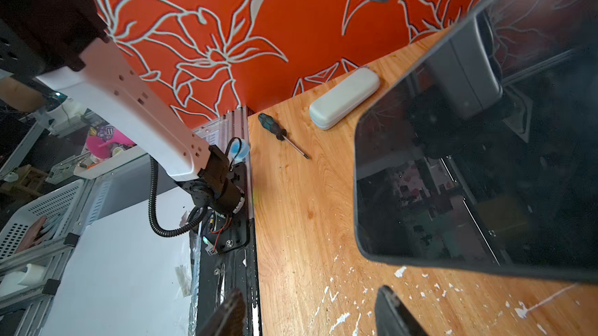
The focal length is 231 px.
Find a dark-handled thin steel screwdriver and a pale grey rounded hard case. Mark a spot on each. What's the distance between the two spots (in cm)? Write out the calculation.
Dark-handled thin steel screwdriver: at (283, 134), depth ~ 56.7 cm
Pale grey rounded hard case: at (344, 103), depth ~ 52.4 cm
Difference in the image plane ~ 15.8 cm
Depth difference = 56.7 - 52.4 = 4.3 cm
Total distance = sqrt(difference in the image plane**2 + depth difference**2) = sqrt(15.8**2 + 4.3**2) = 16.4 cm
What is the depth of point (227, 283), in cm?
42.1
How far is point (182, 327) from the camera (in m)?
0.402
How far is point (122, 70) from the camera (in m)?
0.259
